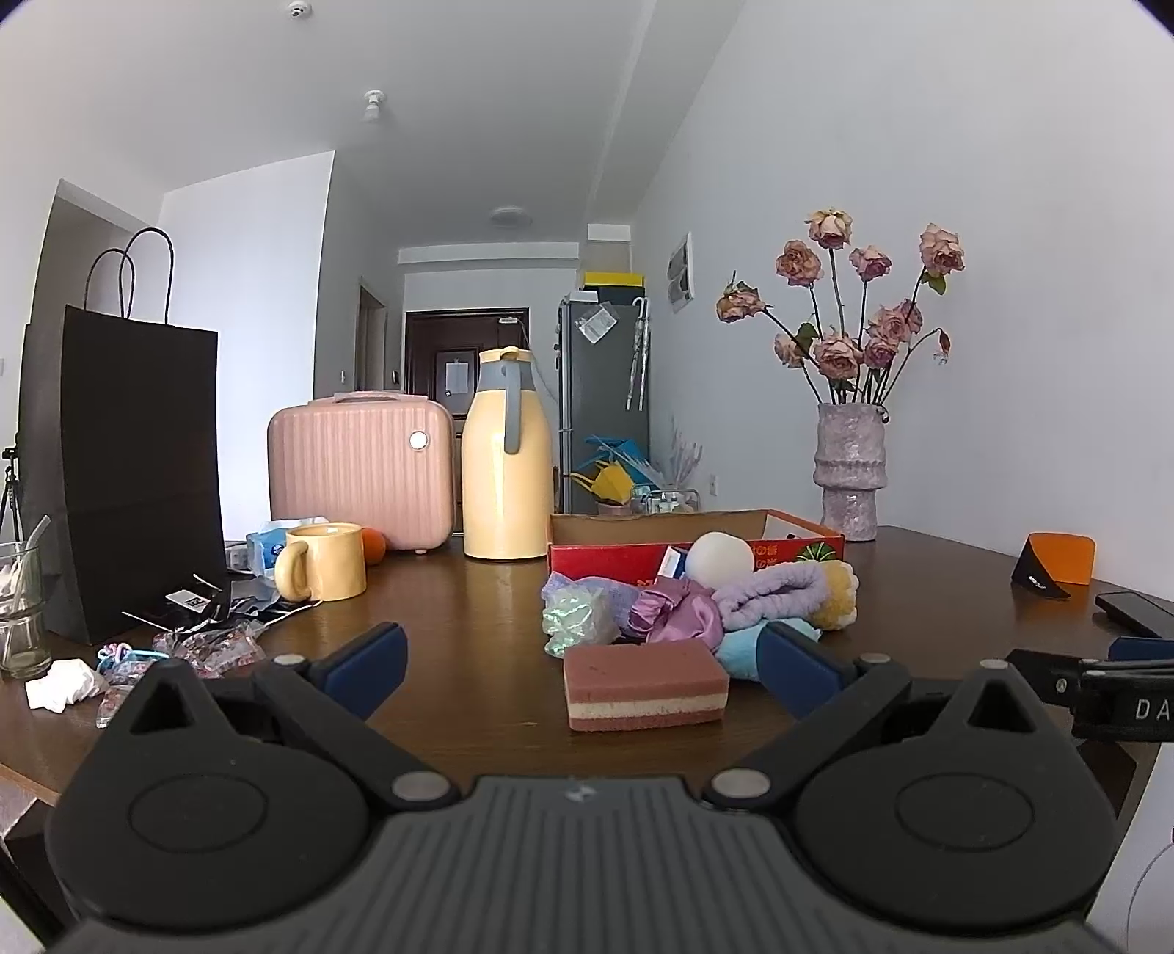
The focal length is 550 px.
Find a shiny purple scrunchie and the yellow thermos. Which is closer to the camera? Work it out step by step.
Shiny purple scrunchie: at (671, 613), depth: about 40.2 cm
Yellow thermos: at (506, 478), depth: about 76.7 cm
Depths: 40.2 < 76.7
Answer: shiny purple scrunchie
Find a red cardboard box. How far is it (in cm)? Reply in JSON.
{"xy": [608, 562], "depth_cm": 53.7}
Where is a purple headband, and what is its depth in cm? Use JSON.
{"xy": [771, 591], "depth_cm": 41.3}
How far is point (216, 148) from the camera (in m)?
2.181
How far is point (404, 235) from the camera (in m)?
4.129
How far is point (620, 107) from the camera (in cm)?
227.3
